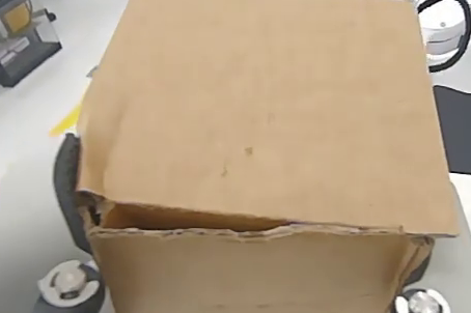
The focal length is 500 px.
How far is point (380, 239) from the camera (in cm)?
9.6
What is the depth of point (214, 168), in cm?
10.3
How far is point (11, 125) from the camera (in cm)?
262.9
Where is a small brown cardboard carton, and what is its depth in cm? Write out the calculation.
Pixel: (261, 188)
Edges: (80, 169), (451, 191)
Size in pixels = √((451 − 80)² + (191 − 169)²) = 372 px
Physical size ≈ 7.5 cm
Depth = focal length × physical size / size in pixels = 500 × 7.5 / 372 = 10.1 cm
